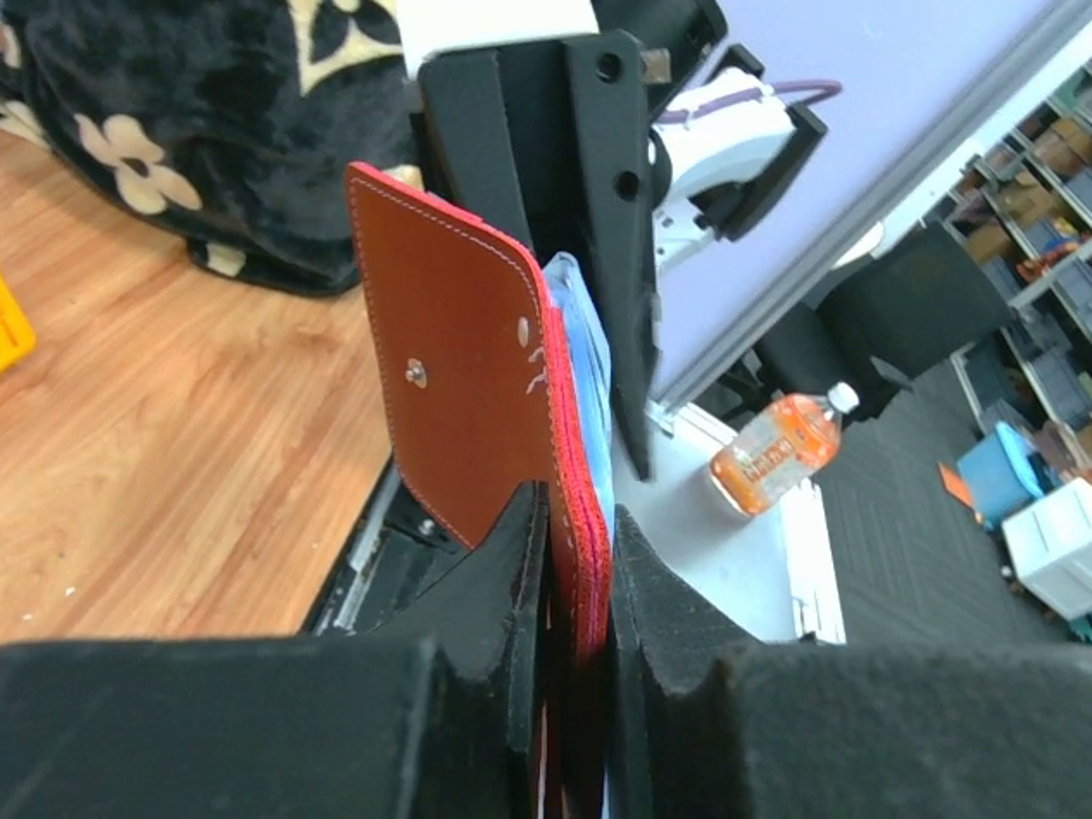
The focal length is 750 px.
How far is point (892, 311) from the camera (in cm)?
259.5
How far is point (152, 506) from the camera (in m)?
0.53
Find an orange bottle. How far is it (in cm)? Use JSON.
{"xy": [782, 449], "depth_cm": 89.2}
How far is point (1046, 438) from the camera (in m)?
4.17
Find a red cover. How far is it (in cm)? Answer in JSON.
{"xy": [476, 383], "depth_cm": 16.6}
